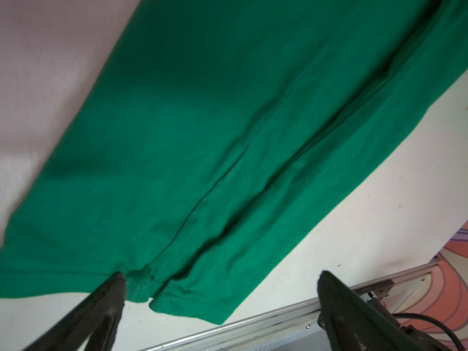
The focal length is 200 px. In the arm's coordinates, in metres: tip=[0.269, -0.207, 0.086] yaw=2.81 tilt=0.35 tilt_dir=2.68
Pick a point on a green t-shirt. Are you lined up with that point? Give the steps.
Green t-shirt: pixel (213, 152)
Where the gripper would land: (188, 198)
Offset right in the picture: about 0.019 m
Offset up in the picture: about 0.033 m
Picture right, in the arm's axes = (cos(yaw), sin(yaw)) = (cos(2.81), sin(2.81)) = (-0.946, 0.326)
Picture up, in the arm's axes = (-sin(yaw), cos(yaw)) = (-0.326, -0.946)
Move = offset right * picture right + offset up * picture up = 0.019 * (-0.946, 0.326) + 0.033 * (-0.326, -0.946) = (-0.029, -0.025) m
Target = tip + move = (0.269, -0.207) + (-0.029, -0.025) = (0.240, -0.232) m
Length of the move = sqrt((-0.029)^2 + (-0.025)^2) = 0.038 m
Lined up (within 0.02 m)? 0.038 >= 0.02, so no
